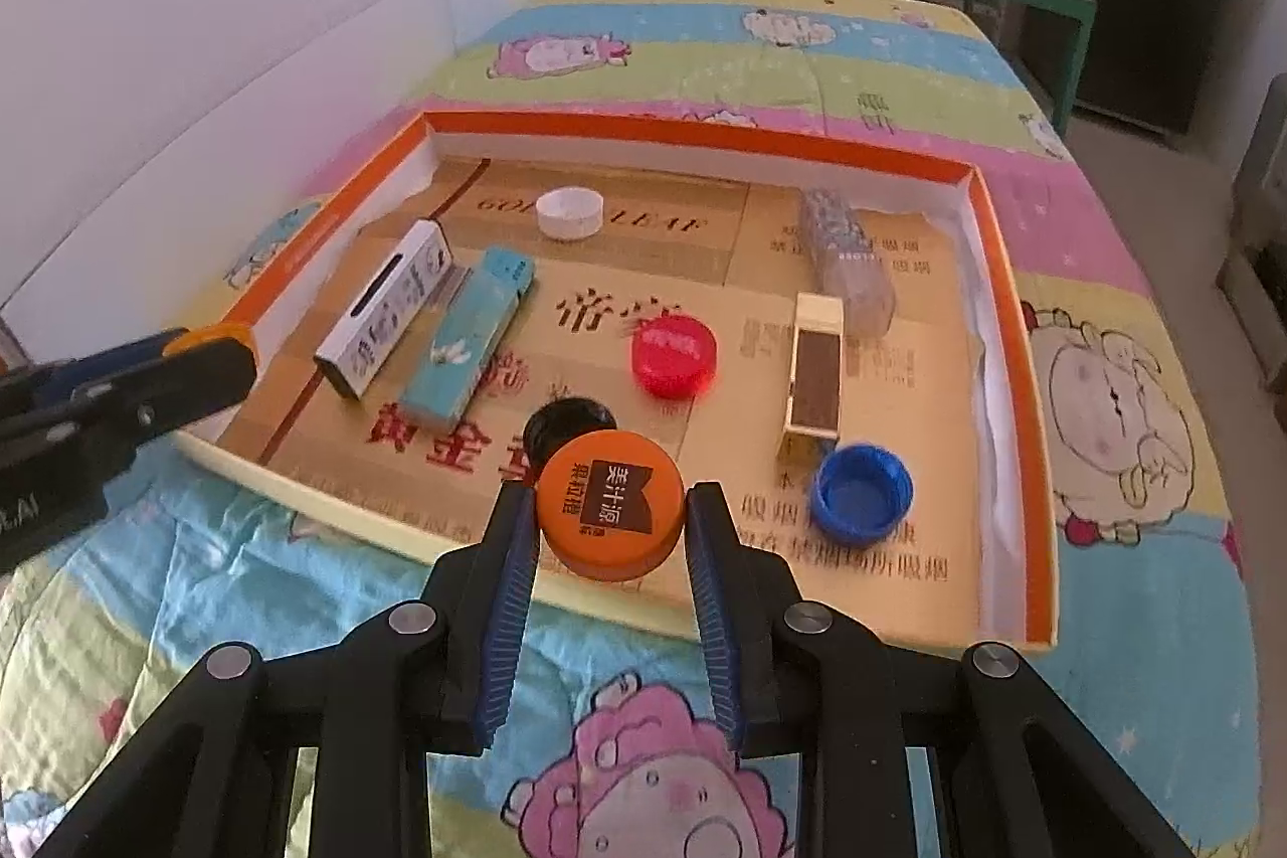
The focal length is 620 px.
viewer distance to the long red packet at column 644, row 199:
Not visible
tray pixel:
column 689, row 129
blue cap position in the image:
column 862, row 493
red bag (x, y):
Red bag not found
red cap (x, y):
column 674, row 355
pixel of the white cap:
column 570, row 211
